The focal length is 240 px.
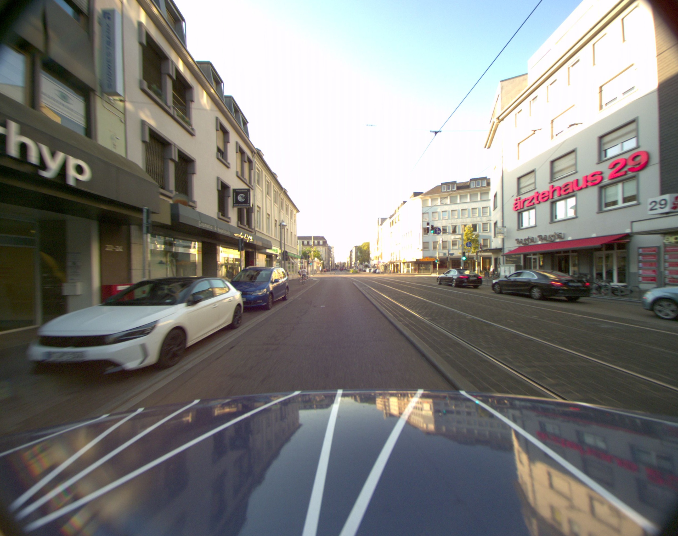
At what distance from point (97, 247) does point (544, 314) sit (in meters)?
13.8

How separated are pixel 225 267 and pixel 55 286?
880 cm

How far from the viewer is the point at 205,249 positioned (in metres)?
13.2

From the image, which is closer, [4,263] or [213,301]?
[213,301]

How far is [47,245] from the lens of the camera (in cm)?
667

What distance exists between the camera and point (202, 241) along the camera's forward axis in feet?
38.9

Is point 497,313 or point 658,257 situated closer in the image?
point 497,313

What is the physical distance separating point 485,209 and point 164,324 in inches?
2108

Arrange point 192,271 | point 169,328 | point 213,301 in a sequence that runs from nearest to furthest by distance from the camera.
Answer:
point 169,328 → point 213,301 → point 192,271

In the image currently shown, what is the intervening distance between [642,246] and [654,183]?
324 cm

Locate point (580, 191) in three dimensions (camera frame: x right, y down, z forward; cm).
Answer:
(1605, -528, 1589)

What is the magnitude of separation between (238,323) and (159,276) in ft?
18.6

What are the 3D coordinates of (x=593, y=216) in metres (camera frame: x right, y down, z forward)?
(16.18, -3.43, 15.20)

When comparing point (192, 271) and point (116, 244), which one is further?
point (192, 271)

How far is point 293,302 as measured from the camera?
12.6 meters

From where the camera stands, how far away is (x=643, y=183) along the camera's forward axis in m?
12.7

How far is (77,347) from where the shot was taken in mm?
3122

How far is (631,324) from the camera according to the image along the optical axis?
676cm

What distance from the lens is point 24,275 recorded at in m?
7.35

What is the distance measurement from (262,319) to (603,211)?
20.8 meters

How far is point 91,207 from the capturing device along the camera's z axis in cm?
520

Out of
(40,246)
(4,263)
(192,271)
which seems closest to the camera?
(40,246)

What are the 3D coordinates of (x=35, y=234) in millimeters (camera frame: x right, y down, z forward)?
(-8477, -996, 6627)
